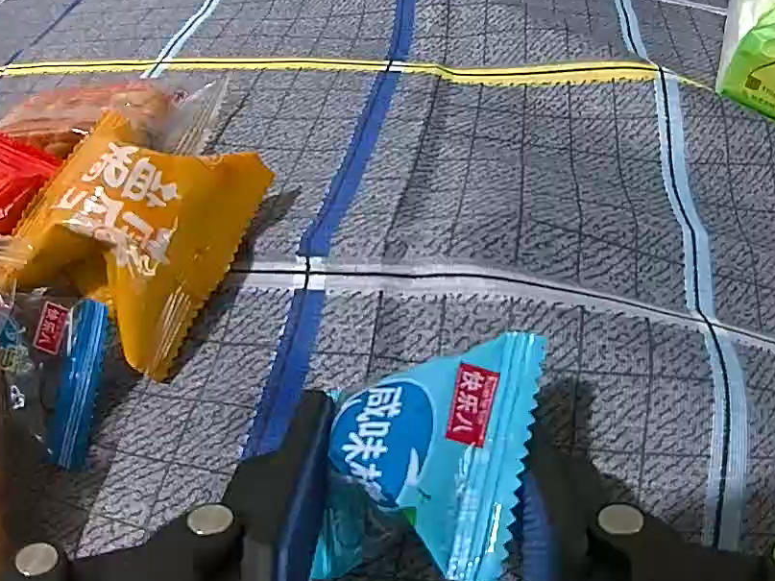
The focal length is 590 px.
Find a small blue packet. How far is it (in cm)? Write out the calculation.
Pixel: (425, 448)
Endpoints: (329, 443), (523, 469)
Size in pixels = sqrt((523 - 329)**2 + (469 - 443)**2) = 196 px
True size ~ 3.3 cm
Distance = focal length * true size / size in pixels = 590 * 3.3 / 196 = 9.9 cm
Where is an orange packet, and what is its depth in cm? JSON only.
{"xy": [164, 218], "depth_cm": 13.4}
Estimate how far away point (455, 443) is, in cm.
9.6
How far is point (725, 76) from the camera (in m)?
0.20
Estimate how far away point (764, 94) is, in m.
0.19
